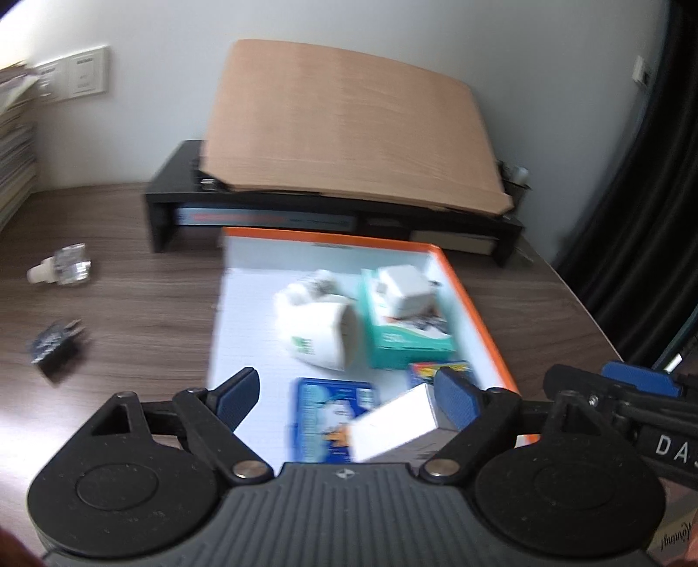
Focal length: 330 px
Work out how much farther the surface at (90, 340) lies from the camera than the surface at (263, 522) does.
[1] 0.08 metres
[2] 0.18 metres
2
Work out how much farther the surface at (203, 71) lies from the camera than the surface at (184, 279) does.
[1] 0.09 metres
[2] 0.06 metres
2
Work out how much farther the surface at (574, 279) lies from the camera than the surface at (161, 206) does.
[1] 0.93 metres
[2] 0.43 metres
[3] 0.20 metres
[4] 0.10 metres
2
the depth at the surface at (332, 39)?
[1] 0.75 metres
[2] 0.37 metres
[3] 1.52 metres
[4] 3.08 metres
2
I'd like to know the distance between the surface at (332, 39) and the surface at (574, 279).
[1] 0.82 metres
[2] 1.43 metres
1
Distance from the surface at (184, 279) to the surface at (161, 206)?
[1] 0.09 metres
[2] 0.16 metres
1
